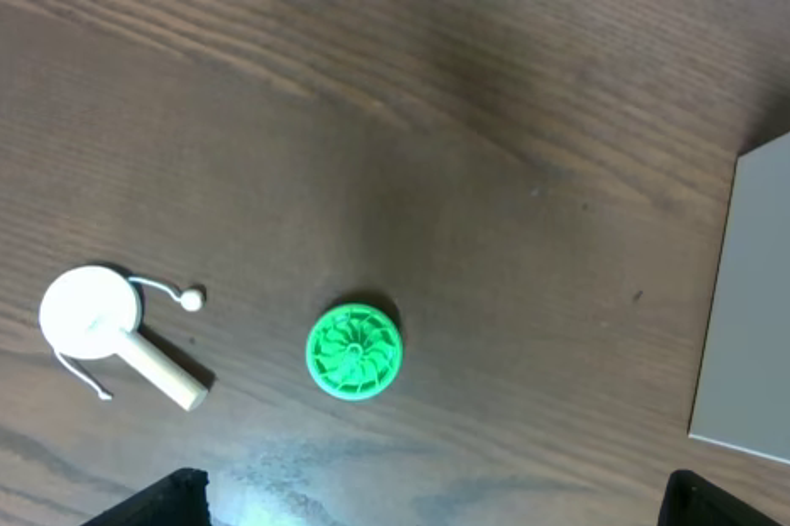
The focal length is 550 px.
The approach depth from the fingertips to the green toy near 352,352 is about one hundred eighty-five millimetres.
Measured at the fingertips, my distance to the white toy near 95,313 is two hundred seventy-two millimetres.
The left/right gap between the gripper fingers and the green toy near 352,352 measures thirty-nine millimetres to the left.
